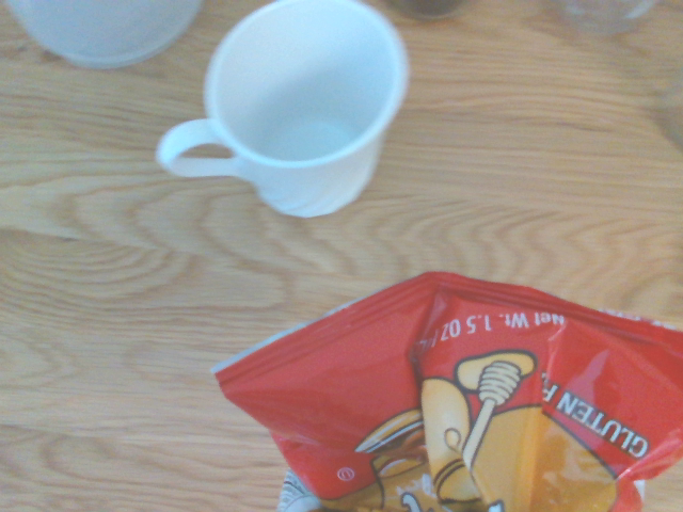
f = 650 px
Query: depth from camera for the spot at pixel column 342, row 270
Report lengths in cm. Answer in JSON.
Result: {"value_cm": 34}
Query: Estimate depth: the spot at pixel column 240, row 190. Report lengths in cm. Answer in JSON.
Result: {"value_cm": 35}
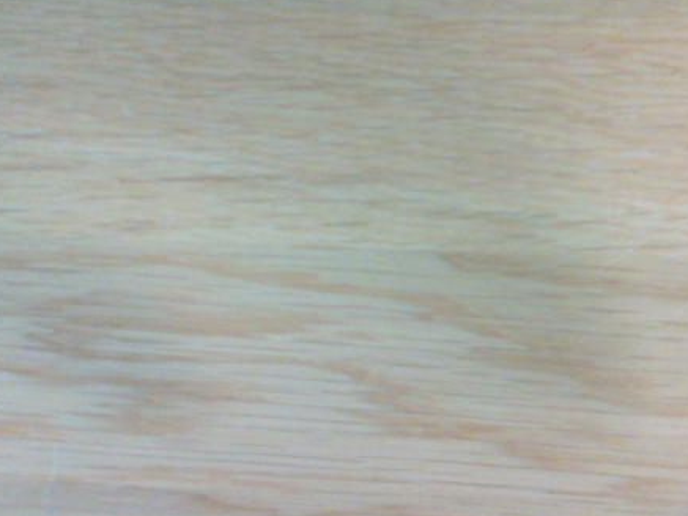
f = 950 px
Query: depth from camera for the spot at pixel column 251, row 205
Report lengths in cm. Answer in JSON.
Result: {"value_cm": 20}
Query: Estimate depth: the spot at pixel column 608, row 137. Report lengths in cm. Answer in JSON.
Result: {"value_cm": 19}
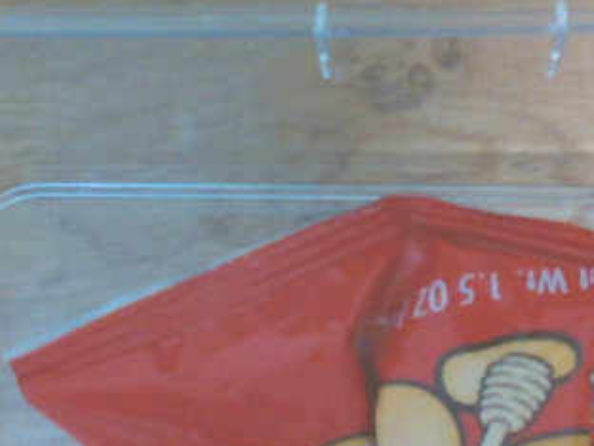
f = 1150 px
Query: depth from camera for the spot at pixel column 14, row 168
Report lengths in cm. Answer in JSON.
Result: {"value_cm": 28}
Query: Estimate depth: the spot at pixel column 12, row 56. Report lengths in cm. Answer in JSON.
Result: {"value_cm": 28}
